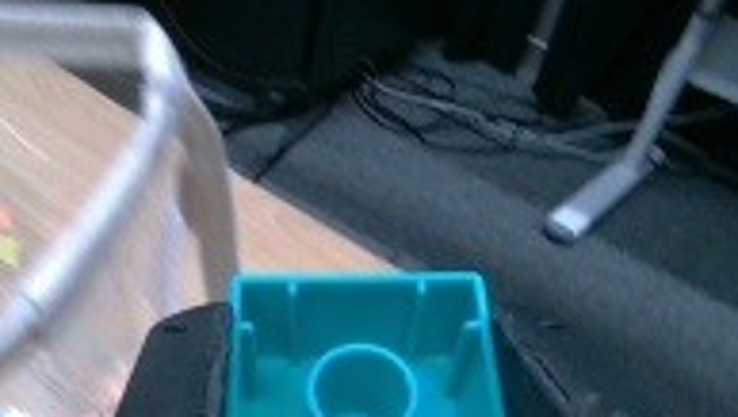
**Checking: how far is the surface at column 63, row 197 from my camera right now in meters?**
0.46 meters.

**Can you tell how far the surface at column 399, row 105 is from the camera in meters?**
2.01 meters.

**what's the gap in depth from the teal brick located at column 361, row 399 to the surface at column 418, row 227
Answer in meters.**
1.54 meters.

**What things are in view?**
A teal hollow block between dark gripper fingers, a pale-rimmed container, a wooden surface, cables, a metal leg and grey carpet.

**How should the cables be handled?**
Gently, without tugging or snagging them.

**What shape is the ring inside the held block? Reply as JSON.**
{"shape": "circle"}

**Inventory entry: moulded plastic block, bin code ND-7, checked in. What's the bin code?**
ND-7

